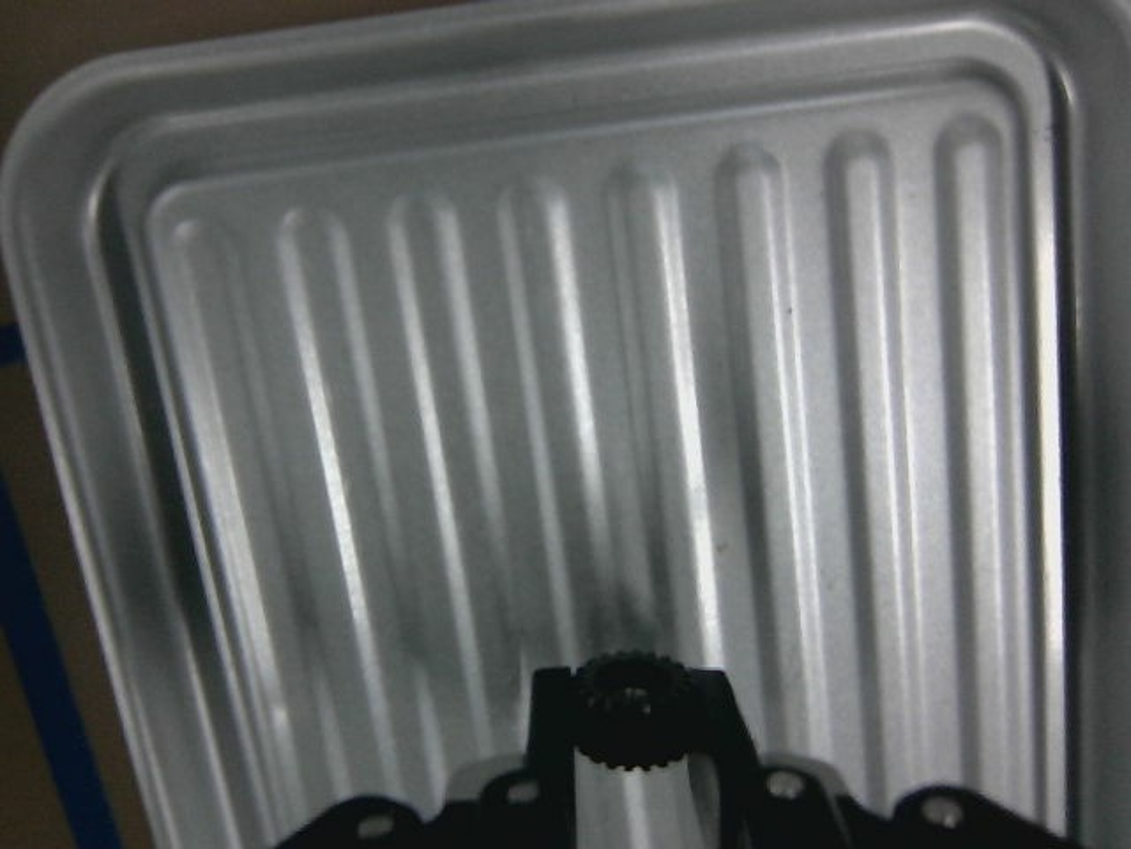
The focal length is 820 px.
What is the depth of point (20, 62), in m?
0.146
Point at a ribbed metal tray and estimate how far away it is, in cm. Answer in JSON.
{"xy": [481, 345], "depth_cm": 15.6}
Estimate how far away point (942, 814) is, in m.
0.103
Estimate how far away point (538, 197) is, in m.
0.151
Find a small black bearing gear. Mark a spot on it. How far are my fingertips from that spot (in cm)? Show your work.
Where the fingertips would meet: pixel (629, 720), depth ~ 16.0 cm
Small black bearing gear: pixel (633, 694), depth ~ 14.5 cm
Ahead = object depth - fingertip depth = 14.5 - 16.0 = -1.5 cm
Right of the fingertips ~ 0.0 cm
Down from the fingertips ~ -1.0 cm
Straight-line distance = sqrt(ahead**2 + right**2 + down**2) = sqrt((-1.5)**2 + 0.0**2 + (-1.0)**2) = 1.8 cm
